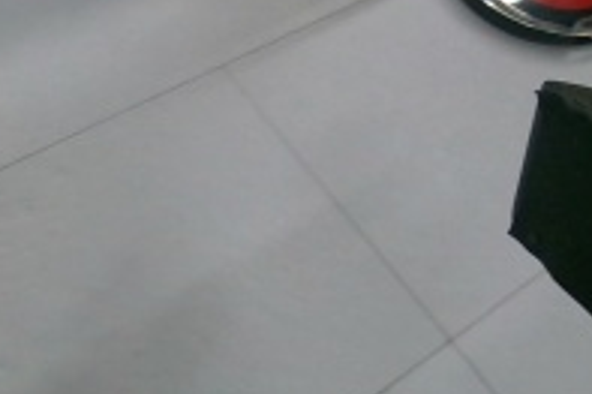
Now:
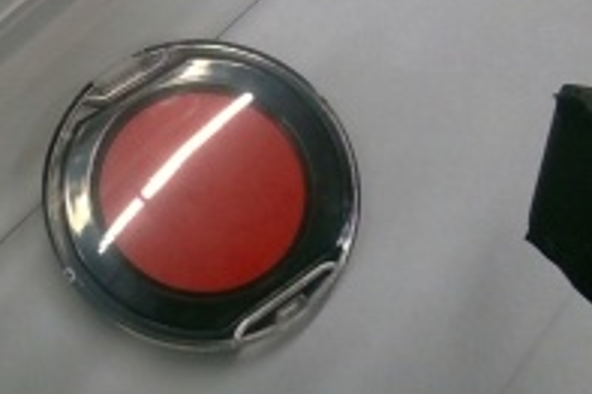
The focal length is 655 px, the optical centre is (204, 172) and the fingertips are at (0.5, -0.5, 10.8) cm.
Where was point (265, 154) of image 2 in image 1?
out of view
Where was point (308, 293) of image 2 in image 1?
out of view
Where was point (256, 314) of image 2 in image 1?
[589, 18]
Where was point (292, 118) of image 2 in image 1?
out of view
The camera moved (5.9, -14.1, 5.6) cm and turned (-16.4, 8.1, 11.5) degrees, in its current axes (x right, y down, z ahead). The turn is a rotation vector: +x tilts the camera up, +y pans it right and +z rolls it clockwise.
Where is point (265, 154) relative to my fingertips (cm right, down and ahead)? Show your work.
Match in image 1: out of view, so can't triangulate
Estimated depth ≈ 13.1 cm
Right of the camera = (x − centre x) × depth / focal length = (265 − 204) × 13.1 / 655 = 1.2 cm
Down from the camera = (y − centre y) × depth / focal length = (154 − 172) × 13.1 / 655 = -0.4 cm
From the fingertips = (right, down, depth) − fingertips = (1.2, -0.4, 13.1) − (0.5, -0.5, 10.8) = (0.7, 0.1, 2.3) cm
Would the fingertips close on that exact spot? no
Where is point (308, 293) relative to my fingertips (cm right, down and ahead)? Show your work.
Match in image 1: out of view, so can't triangulate
Estimated depth ≈ 12.3 cm
Right of the camera = (x − centre x) × depth / focal length = (308 − 204) × 12.3 / 655 = 2.0 cm
Down from the camera = (y − centre y) × depth / focal length = (293 − 172) × 12.3 / 655 = 2.3 cm
From the fingertips = (right, down, depth) − fingertips = (2.0, 2.3, 12.3) − (0.5, -0.5, 10.8) = (1.5, 2.8, 1.5) cm
Would the fingertips close on that exact spot? no
